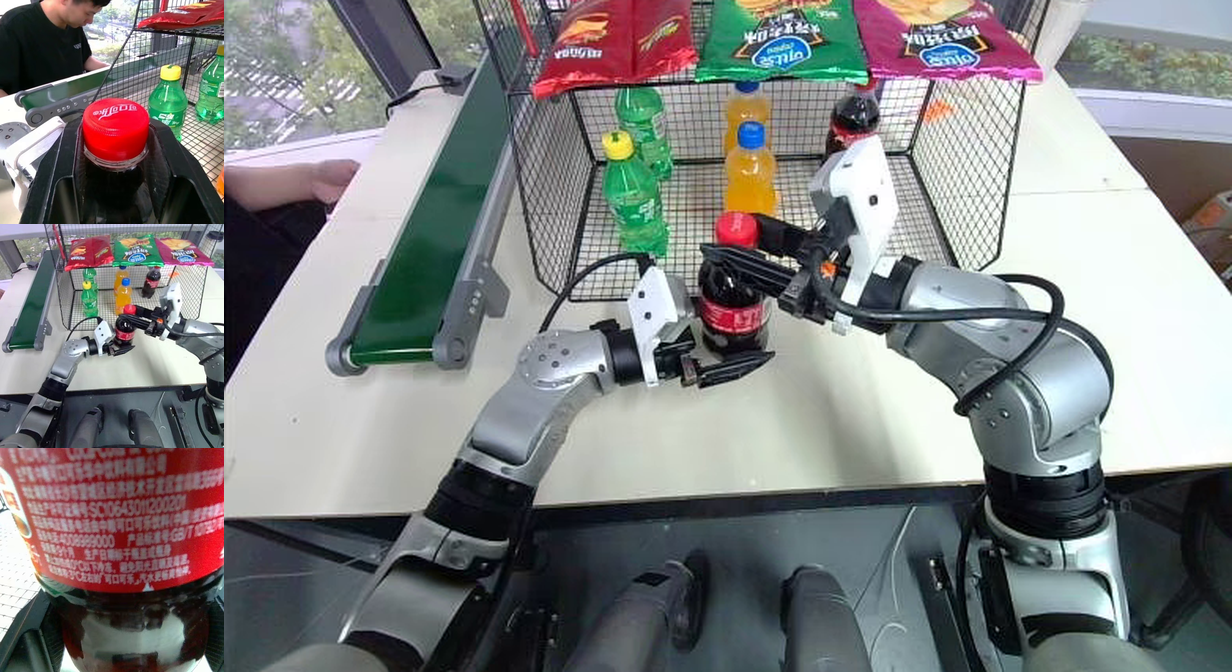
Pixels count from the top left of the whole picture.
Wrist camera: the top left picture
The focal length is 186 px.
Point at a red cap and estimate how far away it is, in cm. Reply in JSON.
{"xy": [115, 128], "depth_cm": 6.7}
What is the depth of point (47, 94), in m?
0.438
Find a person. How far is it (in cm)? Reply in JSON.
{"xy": [30, 51], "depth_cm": 69.0}
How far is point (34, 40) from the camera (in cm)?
68.4
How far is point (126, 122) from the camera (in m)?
0.070
